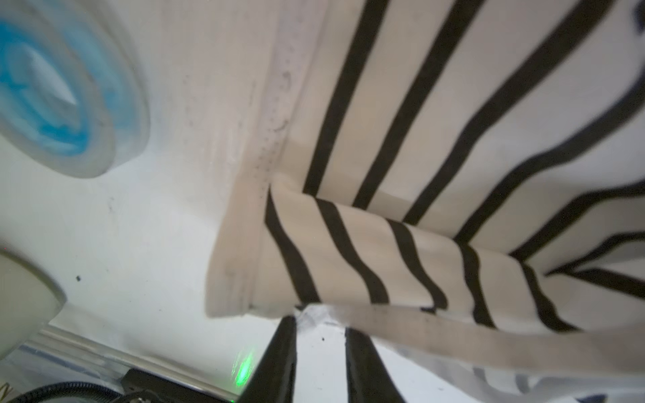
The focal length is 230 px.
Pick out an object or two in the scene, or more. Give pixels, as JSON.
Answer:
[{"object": "white strap", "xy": [454, 334]}]

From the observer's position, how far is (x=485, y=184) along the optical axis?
0.230ft

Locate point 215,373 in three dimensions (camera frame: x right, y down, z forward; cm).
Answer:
(-9.4, 14.3, 20.0)

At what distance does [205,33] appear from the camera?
63 millimetres

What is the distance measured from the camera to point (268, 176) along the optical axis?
7.7 cm

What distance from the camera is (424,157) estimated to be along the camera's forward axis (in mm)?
69

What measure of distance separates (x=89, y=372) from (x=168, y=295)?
0.671 ft

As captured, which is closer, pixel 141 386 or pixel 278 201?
pixel 278 201

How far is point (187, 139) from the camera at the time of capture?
0.081 m

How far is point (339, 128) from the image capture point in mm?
69

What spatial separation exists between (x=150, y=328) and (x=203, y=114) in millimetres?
185

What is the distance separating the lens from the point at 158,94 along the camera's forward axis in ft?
0.243

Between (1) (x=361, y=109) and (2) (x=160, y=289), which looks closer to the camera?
(1) (x=361, y=109)

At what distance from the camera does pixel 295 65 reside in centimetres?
6.3

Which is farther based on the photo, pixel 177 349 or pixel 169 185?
pixel 177 349

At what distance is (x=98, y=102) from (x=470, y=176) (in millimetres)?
115

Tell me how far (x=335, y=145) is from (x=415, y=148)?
24 millimetres

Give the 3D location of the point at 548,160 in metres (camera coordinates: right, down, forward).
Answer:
(0.064, -0.011, 0.063)
